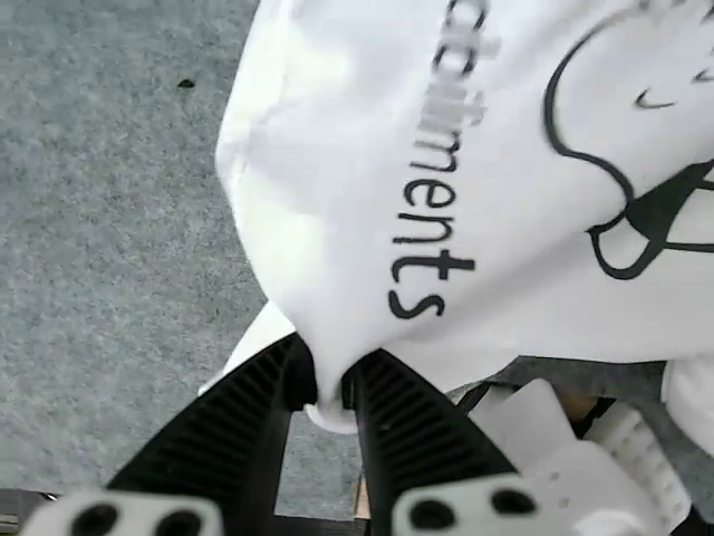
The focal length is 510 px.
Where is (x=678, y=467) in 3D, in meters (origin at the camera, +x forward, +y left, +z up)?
(0.226, -0.150, -0.091)

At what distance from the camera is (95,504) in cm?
7.4

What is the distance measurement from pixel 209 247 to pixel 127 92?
75mm

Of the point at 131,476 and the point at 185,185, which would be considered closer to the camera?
the point at 131,476

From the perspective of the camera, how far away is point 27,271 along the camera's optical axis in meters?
0.253

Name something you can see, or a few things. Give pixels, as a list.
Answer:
- white shirt (446, 168)

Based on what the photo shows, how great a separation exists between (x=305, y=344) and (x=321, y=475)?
0.164 meters

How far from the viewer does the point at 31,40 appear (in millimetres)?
218

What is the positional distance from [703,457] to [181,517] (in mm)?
242

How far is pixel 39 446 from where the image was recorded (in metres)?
0.286

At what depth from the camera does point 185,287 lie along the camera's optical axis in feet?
0.796

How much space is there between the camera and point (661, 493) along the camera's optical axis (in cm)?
23.0

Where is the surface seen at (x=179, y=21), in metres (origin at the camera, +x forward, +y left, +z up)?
(0.208, 0.067, 0.098)

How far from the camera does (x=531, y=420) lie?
18.5 cm

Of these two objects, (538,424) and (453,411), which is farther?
(538,424)

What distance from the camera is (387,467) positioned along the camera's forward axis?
8.7cm

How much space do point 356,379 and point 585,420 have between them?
160 millimetres

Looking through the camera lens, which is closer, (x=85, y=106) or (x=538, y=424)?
(x=538, y=424)
